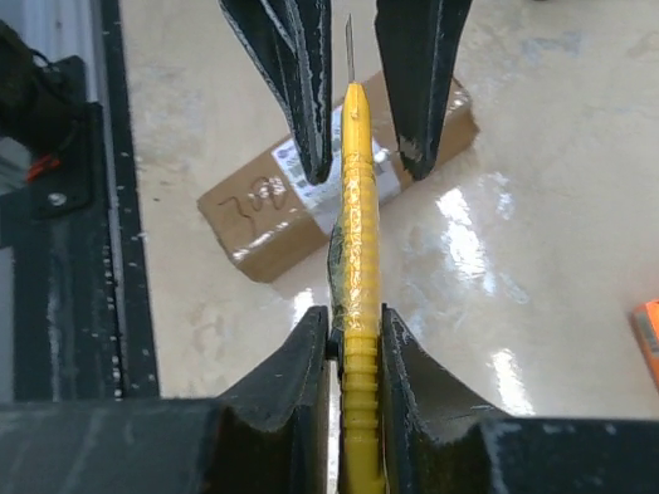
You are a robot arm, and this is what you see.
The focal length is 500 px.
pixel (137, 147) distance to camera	0.552 m
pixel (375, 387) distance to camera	0.107 m
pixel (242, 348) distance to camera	0.451 m
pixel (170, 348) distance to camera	0.470 m
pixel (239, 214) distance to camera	0.409 m
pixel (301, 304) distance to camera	0.449 m
